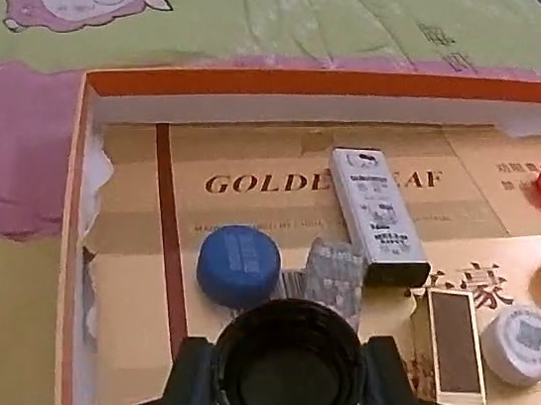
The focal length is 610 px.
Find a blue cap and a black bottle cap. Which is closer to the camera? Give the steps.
Blue cap: at (239, 264), depth ≈ 21.1 cm
Black bottle cap: at (289, 380), depth ≈ 12.1 cm
Depths: 12.1 < 21.1
Answer: black bottle cap
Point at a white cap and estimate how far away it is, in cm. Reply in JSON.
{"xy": [522, 345], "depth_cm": 20.7}
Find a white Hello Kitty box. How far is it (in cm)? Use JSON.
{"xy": [378, 214], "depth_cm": 24.2}
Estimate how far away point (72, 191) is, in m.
0.211
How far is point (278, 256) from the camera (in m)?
0.220
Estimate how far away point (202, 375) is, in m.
0.106
